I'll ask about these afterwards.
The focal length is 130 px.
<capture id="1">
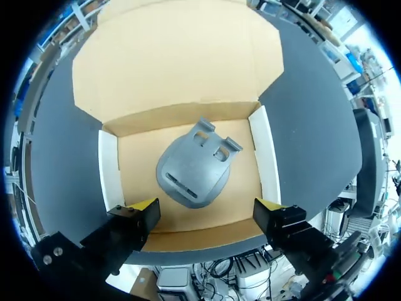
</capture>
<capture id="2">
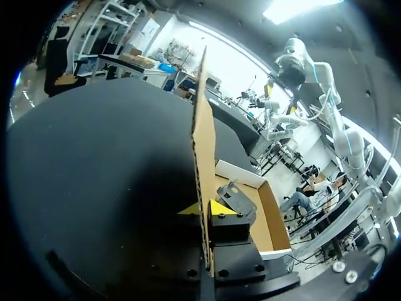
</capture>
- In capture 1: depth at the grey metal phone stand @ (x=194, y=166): 6 in
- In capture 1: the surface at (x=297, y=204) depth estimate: 7 in
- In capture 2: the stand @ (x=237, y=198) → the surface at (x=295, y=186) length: 177 in
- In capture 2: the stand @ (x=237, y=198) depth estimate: 10 in
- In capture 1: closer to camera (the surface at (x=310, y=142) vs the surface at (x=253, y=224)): the surface at (x=253, y=224)
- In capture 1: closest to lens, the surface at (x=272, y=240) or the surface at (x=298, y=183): the surface at (x=272, y=240)
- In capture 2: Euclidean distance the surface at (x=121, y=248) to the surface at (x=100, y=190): 3 in
